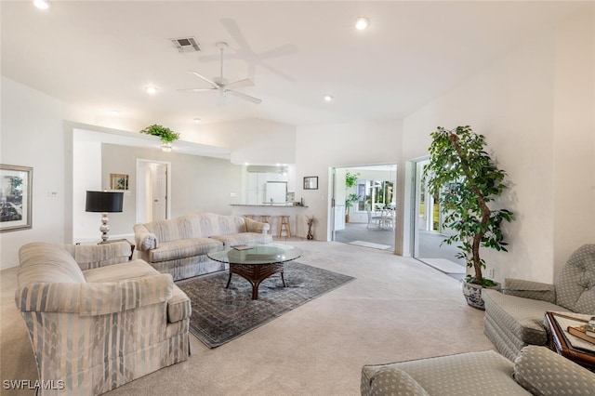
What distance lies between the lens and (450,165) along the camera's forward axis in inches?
121

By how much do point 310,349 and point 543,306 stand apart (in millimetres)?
1934

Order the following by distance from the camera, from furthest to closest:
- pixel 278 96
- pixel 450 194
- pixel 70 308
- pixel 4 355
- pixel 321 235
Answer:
1. pixel 321 235
2. pixel 278 96
3. pixel 450 194
4. pixel 4 355
5. pixel 70 308

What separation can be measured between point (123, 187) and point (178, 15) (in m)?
5.57

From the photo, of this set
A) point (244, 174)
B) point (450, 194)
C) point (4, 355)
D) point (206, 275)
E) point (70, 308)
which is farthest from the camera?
point (244, 174)

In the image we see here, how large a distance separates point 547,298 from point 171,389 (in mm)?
3041

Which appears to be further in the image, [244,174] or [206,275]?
[244,174]

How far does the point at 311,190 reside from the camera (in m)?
7.09

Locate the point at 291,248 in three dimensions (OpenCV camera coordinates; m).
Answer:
(-0.09, 0.79, 3.96)

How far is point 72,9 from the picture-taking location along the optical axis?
259 centimetres

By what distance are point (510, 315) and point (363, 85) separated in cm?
352

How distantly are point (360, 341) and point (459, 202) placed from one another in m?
2.04

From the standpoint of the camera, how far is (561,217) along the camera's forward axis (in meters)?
2.44

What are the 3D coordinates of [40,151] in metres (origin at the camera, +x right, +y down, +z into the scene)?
(-4.60, -0.82, 4.53)

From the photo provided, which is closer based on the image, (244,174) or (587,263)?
(587,263)

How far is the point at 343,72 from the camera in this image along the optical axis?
146 inches

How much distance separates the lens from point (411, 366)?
1.32 meters

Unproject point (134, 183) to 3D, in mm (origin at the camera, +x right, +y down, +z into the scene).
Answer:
(-4464, -394, 6930)

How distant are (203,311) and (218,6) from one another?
315 centimetres

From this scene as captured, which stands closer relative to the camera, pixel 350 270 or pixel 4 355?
pixel 4 355

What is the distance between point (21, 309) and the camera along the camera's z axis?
4.53 feet

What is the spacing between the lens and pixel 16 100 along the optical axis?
4.17m

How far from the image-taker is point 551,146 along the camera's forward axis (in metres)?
2.46
